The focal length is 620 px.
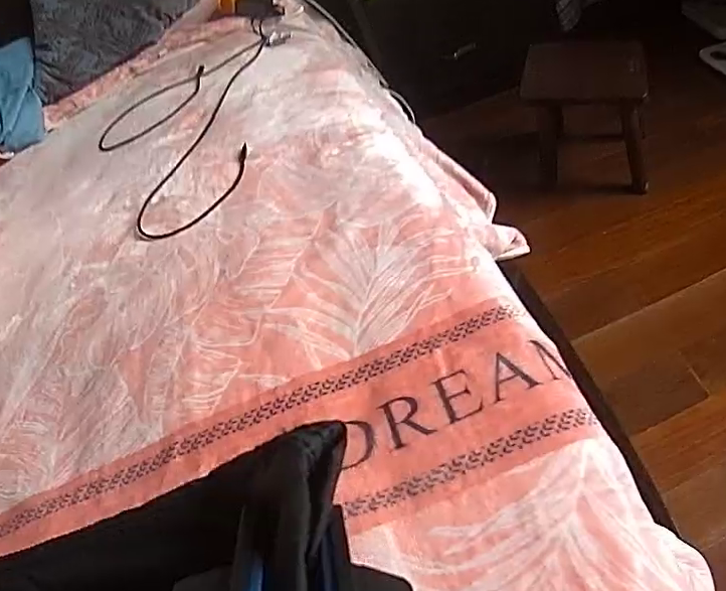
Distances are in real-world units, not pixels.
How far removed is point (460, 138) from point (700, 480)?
3.265ft

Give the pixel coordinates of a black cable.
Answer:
(173, 173)

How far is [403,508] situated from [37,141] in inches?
46.12

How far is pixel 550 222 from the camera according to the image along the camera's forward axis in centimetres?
120.2

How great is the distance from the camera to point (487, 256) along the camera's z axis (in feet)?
1.81

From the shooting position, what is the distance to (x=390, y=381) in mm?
462

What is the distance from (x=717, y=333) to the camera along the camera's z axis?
910 mm

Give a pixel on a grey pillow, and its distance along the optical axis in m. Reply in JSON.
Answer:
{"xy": [109, 6], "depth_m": 1.227}

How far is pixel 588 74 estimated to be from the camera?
1124 millimetres

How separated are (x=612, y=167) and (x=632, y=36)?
0.61m

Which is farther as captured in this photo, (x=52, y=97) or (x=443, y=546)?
(x=52, y=97)

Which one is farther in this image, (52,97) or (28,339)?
(52,97)

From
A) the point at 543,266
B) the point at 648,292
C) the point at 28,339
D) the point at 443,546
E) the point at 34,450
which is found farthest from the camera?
the point at 543,266

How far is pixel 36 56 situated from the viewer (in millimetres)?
1237

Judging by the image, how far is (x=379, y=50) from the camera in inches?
55.15

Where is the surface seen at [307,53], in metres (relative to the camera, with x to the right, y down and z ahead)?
(-0.085, -0.411, 0.991)

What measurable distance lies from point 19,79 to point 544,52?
3.820ft

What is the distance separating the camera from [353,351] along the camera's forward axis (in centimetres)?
49.2

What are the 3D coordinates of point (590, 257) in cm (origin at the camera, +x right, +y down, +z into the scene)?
(42.7, -7.9, 110.5)
